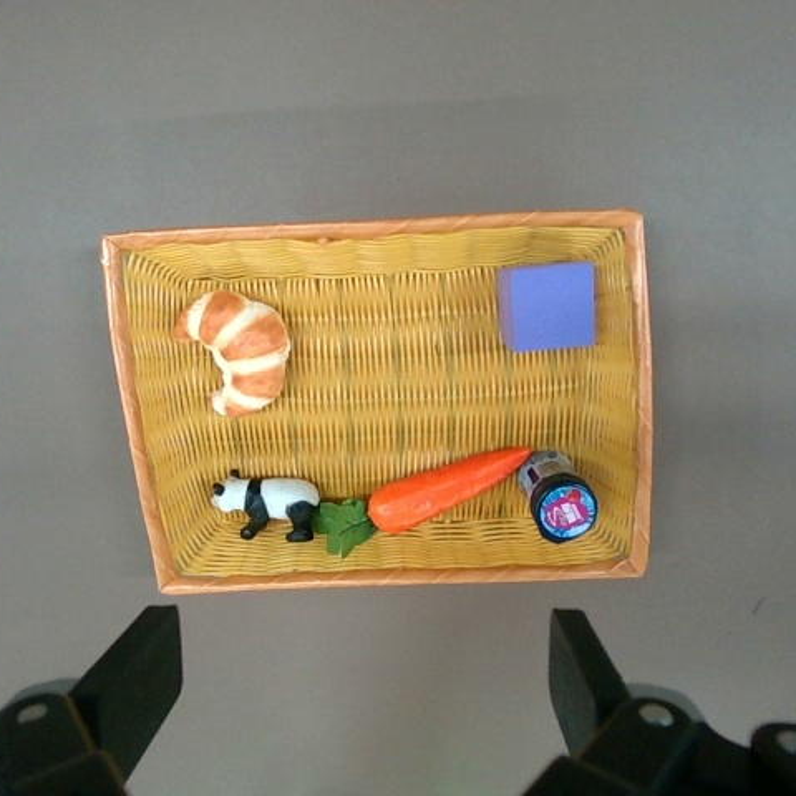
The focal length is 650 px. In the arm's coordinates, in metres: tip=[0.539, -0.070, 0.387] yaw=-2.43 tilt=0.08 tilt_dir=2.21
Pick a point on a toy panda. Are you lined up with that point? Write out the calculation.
Toy panda: pixel (264, 498)
Spot straight below the gripper: (395, 404)
Gap right in the image ~ -0.109 m
Gap up in the image ~ -0.073 m
Image right, in the arm's axes = (cos(yaw), sin(yaw)) = (cos(-2.43), sin(-2.43)) = (-0.757, -0.653)
Image up, in the arm's axes = (-sin(yaw), cos(yaw)) = (0.653, -0.757)
Move = gap right * image right + gap up * image up = -0.109 * (-0.757, -0.653) + (-0.073) * (0.653, -0.757) = (0.035, 0.126) m
Target = tip + move = (0.539, -0.070) + (0.035, 0.126) = (0.574, 0.056) m
Distance to move = sqrt(0.035**2 + 0.126**2) = 0.131 m
Lined up (within 0.02 m)? 0.131 >= 0.02, so no
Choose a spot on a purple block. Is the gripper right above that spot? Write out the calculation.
Purple block: pixel (544, 299)
Spot straight below the gripper: (395, 404)
Gap right in the image ~ 0.111 m
Gap up in the image ~ 0.086 m
Image right, in the arm's axes = (cos(yaw), sin(yaw)) = (cos(-2.43), sin(-2.43)) = (-0.757, -0.653)
Image up, in the arm's axes = (-sin(yaw), cos(yaw)) = (0.653, -0.757)
Move = gap right * image right + gap up * image up = 0.111 * (-0.757, -0.653) + 0.086 * (0.653, -0.757) = (-0.028, -0.138) m
Target = tip + move = (0.539, -0.070) + (-0.028, -0.138) = (0.511, -0.208) m
Distance to move = sqrt((-0.028)**2 + (-0.138)**2) = 0.141 m
Lined up (within 0.02 m)? 0.141 >= 0.02, so no
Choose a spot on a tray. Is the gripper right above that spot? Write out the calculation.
Tray: pixel (405, 382)
Spot straight below the gripper: (395, 404)
Gap right in the image ~ 0.009 m
Gap up in the image ~ 0.019 m
Image right, in the arm's axes = (cos(yaw), sin(yaw)) = (cos(-2.43), sin(-2.43)) = (-0.757, -0.653)
Image up, in the arm's axes = (-sin(yaw), cos(yaw)) = (0.653, -0.757)
Move = gap right * image right + gap up * image up = 0.009 * (-0.757, -0.653) + 0.019 * (0.653, -0.757) = (0.006, -0.020) m
Target = tip + move = (0.539, -0.070) + (0.006, -0.020) = (0.545, -0.090) m
Distance to move = sqrt(0.006**2 + (-0.020)**2) = 0.021 m
Lined up (within 0.02 m)? 0.021 >= 0.02, so no
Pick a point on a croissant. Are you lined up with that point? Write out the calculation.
Croissant: pixel (242, 332)
Spot straight below the gripper: (395, 404)
Gap right in the image ~ -0.114 m
Gap up in the image ~ 0.065 m
Image right, in the arm's axes = (cos(yaw), sin(yaw)) = (cos(-2.43), sin(-2.43)) = (-0.757, -0.653)
Image up, in the arm's axes = (-sin(yaw), cos(yaw)) = (0.653, -0.757)
Move = gap right * image right + gap up * image up = -0.114 * (-0.757, -0.653) + 0.065 * (0.653, -0.757) = (0.129, 0.025) m
Target = tip + move = (0.539, -0.070) + (0.129, 0.025) = (0.668, -0.045) m
Distance to move = sqrt(0.129**2 + 0.025**2) = 0.131 m
Lined up (within 0.02 m)? 0.131 >= 0.02, so no
